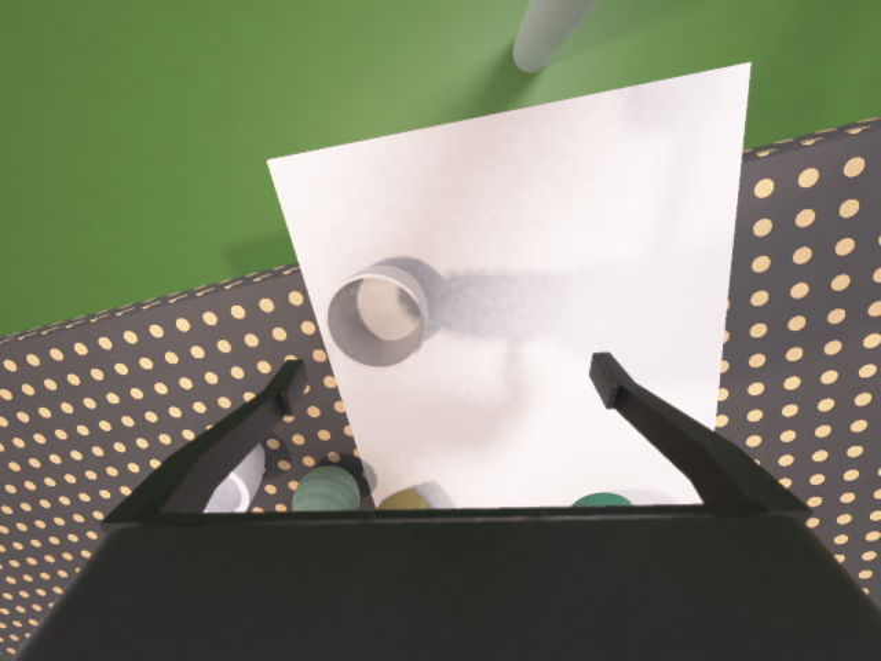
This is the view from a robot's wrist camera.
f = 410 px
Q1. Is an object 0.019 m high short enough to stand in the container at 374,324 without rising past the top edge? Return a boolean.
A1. true

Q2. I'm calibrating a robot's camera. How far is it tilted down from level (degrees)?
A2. 66 deg

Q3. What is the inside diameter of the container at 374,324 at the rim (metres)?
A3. 0.049 m

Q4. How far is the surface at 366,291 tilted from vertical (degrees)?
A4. 90 deg

